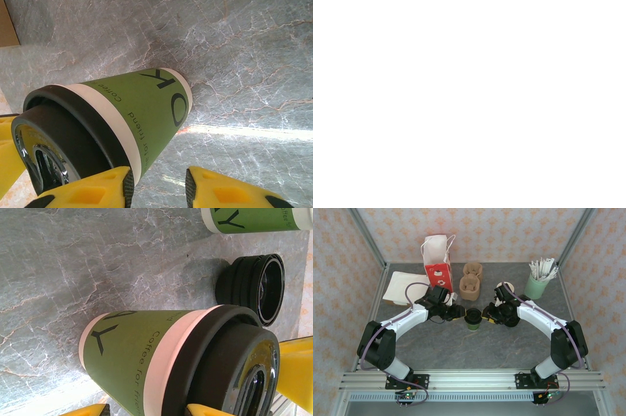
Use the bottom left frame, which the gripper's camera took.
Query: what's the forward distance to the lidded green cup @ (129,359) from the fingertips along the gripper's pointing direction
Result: The lidded green cup @ (129,359): 1.3 in.
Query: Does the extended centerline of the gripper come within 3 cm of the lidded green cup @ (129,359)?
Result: yes
